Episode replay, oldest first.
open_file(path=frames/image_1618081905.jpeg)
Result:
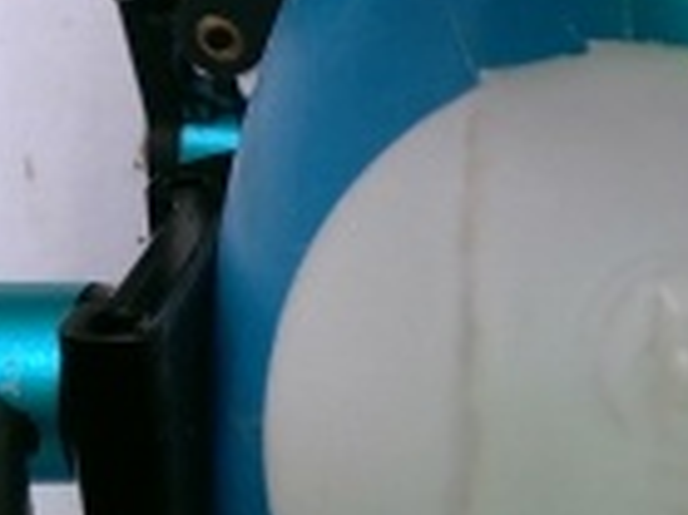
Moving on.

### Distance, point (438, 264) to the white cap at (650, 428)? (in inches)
0.6 inches

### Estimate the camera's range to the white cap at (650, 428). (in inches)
2.1 inches

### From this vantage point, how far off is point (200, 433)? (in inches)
3.5 inches

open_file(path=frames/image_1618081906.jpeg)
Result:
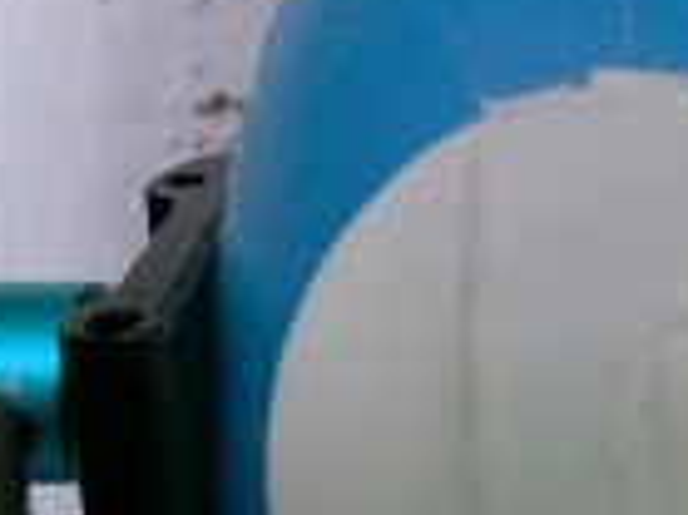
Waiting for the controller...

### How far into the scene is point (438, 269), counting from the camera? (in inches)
2.5 inches

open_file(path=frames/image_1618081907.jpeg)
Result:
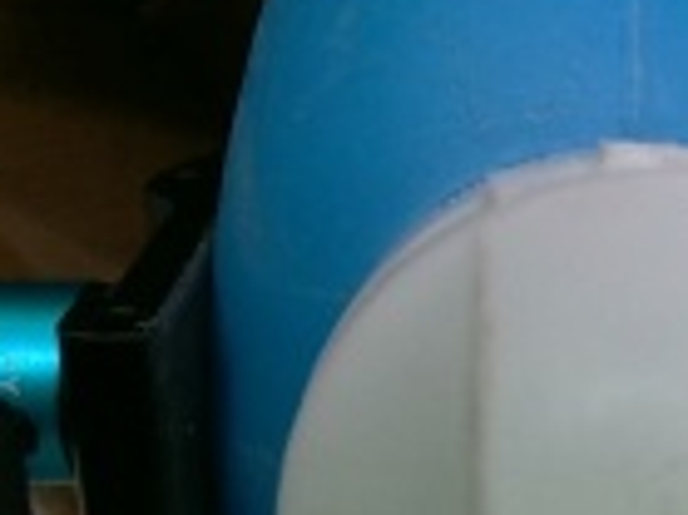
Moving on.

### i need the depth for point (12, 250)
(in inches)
4.7 inches

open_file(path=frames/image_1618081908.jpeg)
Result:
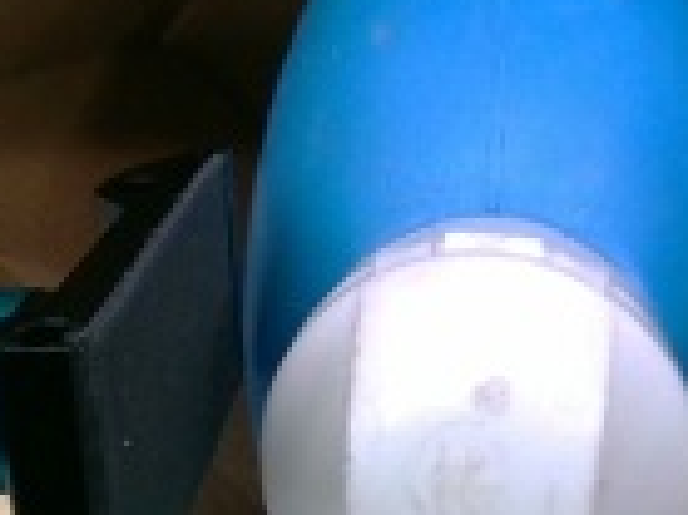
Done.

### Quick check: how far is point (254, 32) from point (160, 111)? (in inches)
1.9 inches

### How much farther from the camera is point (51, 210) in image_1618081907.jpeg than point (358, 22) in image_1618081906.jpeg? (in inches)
1.9 inches

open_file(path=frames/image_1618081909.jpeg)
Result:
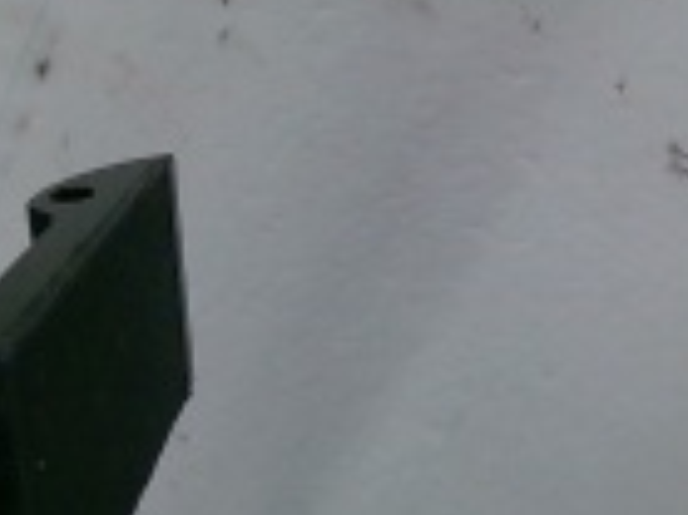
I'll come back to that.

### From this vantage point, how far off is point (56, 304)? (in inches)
3.2 inches

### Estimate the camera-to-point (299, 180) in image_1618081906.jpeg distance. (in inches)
3.2 inches

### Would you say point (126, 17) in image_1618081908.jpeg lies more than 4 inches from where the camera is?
yes

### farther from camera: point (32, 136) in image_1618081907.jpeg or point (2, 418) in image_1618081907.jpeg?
point (32, 136) in image_1618081907.jpeg

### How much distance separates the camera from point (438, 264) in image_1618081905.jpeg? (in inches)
2.5 inches

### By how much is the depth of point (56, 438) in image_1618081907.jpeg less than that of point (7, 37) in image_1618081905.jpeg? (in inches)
8.5 inches

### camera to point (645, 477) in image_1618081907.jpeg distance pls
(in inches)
2.2 inches

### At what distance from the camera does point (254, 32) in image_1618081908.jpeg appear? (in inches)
10.5 inches

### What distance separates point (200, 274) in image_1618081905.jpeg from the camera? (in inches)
3.6 inches

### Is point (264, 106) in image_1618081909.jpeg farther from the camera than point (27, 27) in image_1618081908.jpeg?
yes

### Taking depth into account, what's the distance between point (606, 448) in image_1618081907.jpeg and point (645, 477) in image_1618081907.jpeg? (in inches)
0.1 inches

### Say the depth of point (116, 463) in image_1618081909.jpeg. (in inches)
3.6 inches

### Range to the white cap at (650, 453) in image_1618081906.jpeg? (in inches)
2.1 inches

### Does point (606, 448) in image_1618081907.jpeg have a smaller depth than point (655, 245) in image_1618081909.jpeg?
yes

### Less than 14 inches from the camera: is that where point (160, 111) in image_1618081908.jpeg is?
yes

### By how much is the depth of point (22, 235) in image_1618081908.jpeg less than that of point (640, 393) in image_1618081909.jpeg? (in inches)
3.2 inches

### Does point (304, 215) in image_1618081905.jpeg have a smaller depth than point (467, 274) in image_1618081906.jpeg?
no

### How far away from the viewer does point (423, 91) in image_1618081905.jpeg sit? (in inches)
3.0 inches

